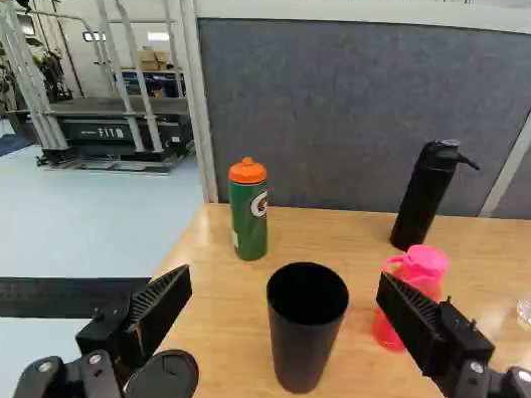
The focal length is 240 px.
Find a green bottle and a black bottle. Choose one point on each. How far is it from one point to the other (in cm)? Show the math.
Green bottle: at (249, 222), depth: about 47.7 cm
Black bottle: at (422, 196), depth: about 51.0 cm
Difference across the image: about 36.7 cm
Depth difference = 51.0 - 47.7 = 3.3 cm
Distance = sqrt(difference across the image^2 + depth difference^2) = sqrt(36.7^2 + 3.3^2) = 36.8 cm
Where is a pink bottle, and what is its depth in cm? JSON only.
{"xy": [417, 272], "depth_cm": 29.7}
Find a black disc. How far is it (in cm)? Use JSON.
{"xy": [162, 384], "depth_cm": 32.2}
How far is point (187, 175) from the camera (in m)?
2.619
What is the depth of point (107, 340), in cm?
10.4
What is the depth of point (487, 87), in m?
0.568
